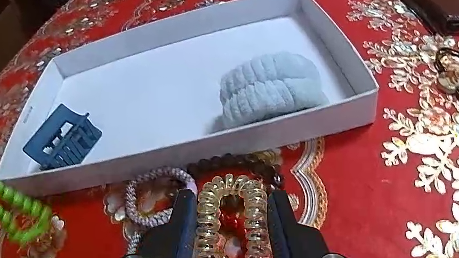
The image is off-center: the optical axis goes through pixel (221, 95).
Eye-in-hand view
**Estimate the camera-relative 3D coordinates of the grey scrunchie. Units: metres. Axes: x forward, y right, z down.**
0.229, 0.032, -0.022

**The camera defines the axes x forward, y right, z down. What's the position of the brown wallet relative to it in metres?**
0.316, 0.258, -0.138

